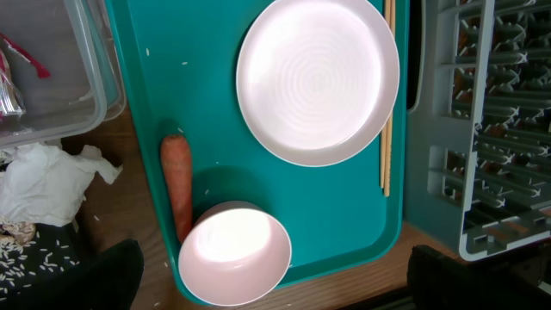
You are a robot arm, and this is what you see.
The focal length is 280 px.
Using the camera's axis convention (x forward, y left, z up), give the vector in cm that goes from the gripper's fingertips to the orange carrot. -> (17.3, 9.6, 4.2)
